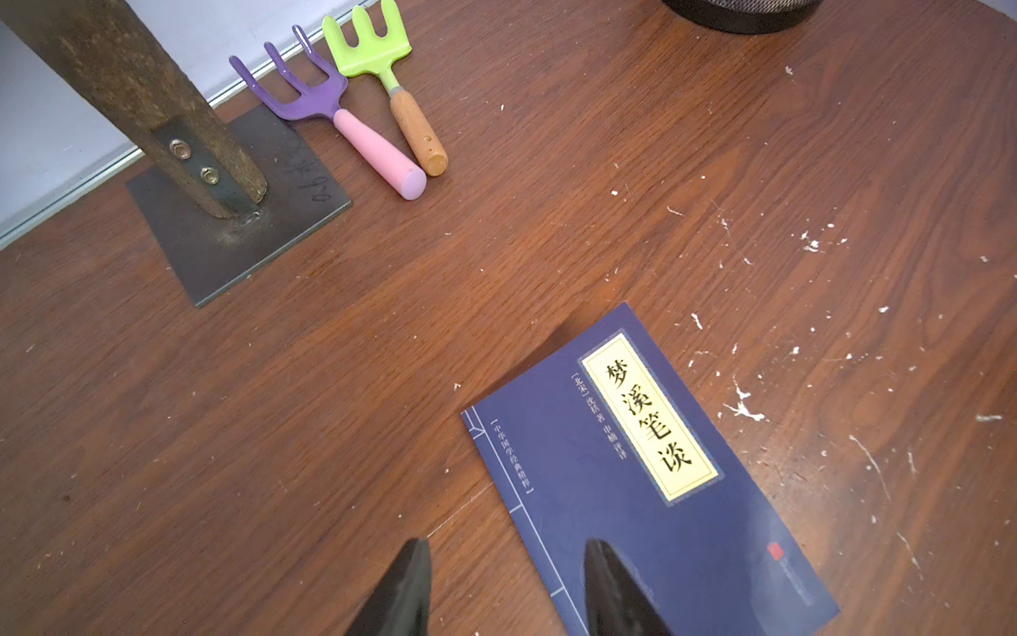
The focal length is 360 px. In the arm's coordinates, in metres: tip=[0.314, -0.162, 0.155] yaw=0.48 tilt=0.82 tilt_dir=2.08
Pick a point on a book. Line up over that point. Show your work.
Book: at (550, 468)
Spot straight below the gripper: (515, 498)
Gap right in the picture ≈ 0.022 m
Gap up in the picture ≈ 0.017 m
Picture right, in the arm's axes = (cos(yaw), sin(yaw)) = (cos(0.48), sin(0.48)) = (0.887, 0.462)
Picture up, in the arm's axes = (-sin(yaw), cos(yaw)) = (-0.462, 0.887)
Move = gap right × picture right + gap up × picture up = 0.022 × (0.887, 0.462) + 0.017 × (-0.462, 0.887) = (0.012, 0.025) m
New position = tip + move = (0.314, -0.162) + (0.012, 0.025) = (0.326, -0.137) m
Length of the move = √(0.012² + 0.025²) = 0.028 m
Lined up to begin with (within 0.02 m)? 0.028 ≥ 0.02, so no
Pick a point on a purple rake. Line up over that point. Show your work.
Purple rake: at (308, 93)
Spot straight below the gripper: (515, 498)
Gap right in the picture ≈ -0.192 m
Gap up in the picture ≈ 0.330 m
Picture right, in the arm's axes = (cos(yaw), sin(yaw)) = (cos(0.48), sin(0.48)) = (0.887, 0.462)
Picture up, in the arm's axes = (-sin(yaw), cos(yaw)) = (-0.462, 0.887)
Move = gap right × picture right + gap up × picture up = -0.192 × (0.887, 0.462) + 0.330 × (-0.462, 0.887) = (-0.323, 0.204) m
New position = tip + move = (0.314, -0.162) + (-0.323, 0.204) = (-0.009, 0.042) m
Length of the move = √((-0.323)² + 0.204²) = 0.382 m
Lined up to begin with (within 0.02 m)? 0.382 ≥ 0.02, so no
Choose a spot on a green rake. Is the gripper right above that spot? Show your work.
Green rake: at (366, 47)
Spot straight below the gripper: (515, 498)
Gap right in the picture ≈ -0.140 m
Gap up in the picture ≈ 0.378 m
Picture right, in the arm's axes = (cos(yaw), sin(yaw)) = (cos(0.48), sin(0.48)) = (0.887, 0.462)
Picture up, in the arm's axes = (-sin(yaw), cos(yaw)) = (-0.462, 0.887)
Move = gap right × picture right + gap up × picture up = -0.140 × (0.887, 0.462) + 0.378 × (-0.462, 0.887) = (-0.299, 0.271) m
New position = tip + move = (0.314, -0.162) + (-0.299, 0.271) = (0.015, 0.109) m
Length of the move = √((-0.299)² + 0.271²) = 0.404 m
Lined up (within 0.02 m)? 0.404 ≥ 0.02, so no
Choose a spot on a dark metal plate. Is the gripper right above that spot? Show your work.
Dark metal plate: at (275, 236)
Spot straight below the gripper: (515, 498)
Gap right in the picture ≈ -0.196 m
Gap up in the picture ≈ 0.185 m
Picture right, in the arm's axes = (cos(yaw), sin(yaw)) = (cos(0.48), sin(0.48)) = (0.887, 0.462)
Picture up, in the arm's axes = (-sin(yaw), cos(yaw)) = (-0.462, 0.887)
Move = gap right × picture right + gap up × picture up = -0.196 × (0.887, 0.462) + 0.185 × (-0.462, 0.887) = (-0.259, 0.074) m
New position = tip + move = (0.314, -0.162) + (-0.259, 0.074) = (0.055, -0.088) m
Length of the move = √((-0.259)² + 0.074²) = 0.269 m
Lined up (within 0.02 m)? 0.269 ≥ 0.02, so no
